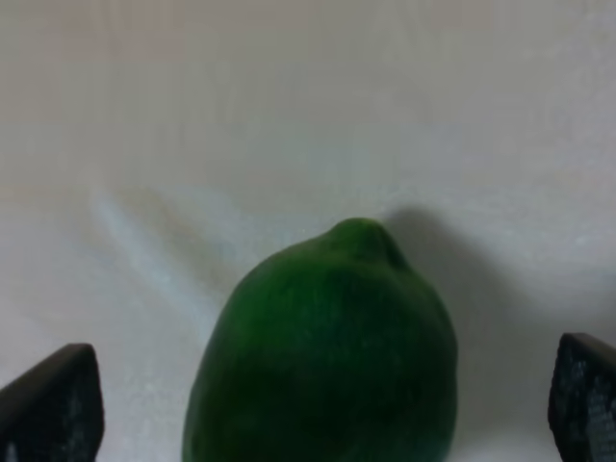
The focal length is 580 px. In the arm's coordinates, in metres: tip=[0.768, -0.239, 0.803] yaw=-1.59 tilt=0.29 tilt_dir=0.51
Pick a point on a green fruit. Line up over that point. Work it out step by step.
Green fruit: pixel (328, 365)
Going straight down, the gripper lands at: (324, 367)
Offset right in the image ≈ 0.001 m
Offset up in the image ≈ 0.000 m
Image right, in the arm's axes = (cos(yaw), sin(yaw)) = (cos(-1.59), sin(-1.59)) = (-0.019, -1.000)
Image up, in the arm's axes = (-sin(yaw), cos(yaw)) = (1.000, -0.019)
Move = offset right × image right + offset up × image up = 0.001 × (-0.019, -1.000) + 0.000 × (1.000, -0.019) = (0.000, -0.001) m
New position = tip + move = (0.768, -0.239) + (0.000, -0.001) = (0.768, -0.240) m
Distance to move = √(0.000² + (-0.001)²) = 0.001 m
Lined up already (within 0.02 m)? 0.001 < 0.02, so yes
